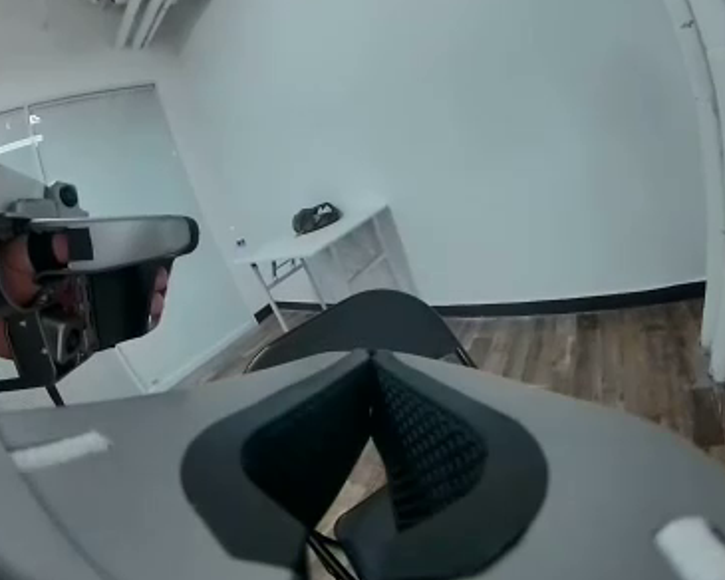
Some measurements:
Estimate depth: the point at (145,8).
1.4 meters
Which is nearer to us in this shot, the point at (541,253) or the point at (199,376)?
the point at (541,253)
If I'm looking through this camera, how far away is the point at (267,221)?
2.3 meters
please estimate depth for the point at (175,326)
2.4 meters
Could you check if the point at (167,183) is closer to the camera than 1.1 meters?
no
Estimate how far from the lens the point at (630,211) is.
0.9 meters
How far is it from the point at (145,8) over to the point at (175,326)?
2.6 meters
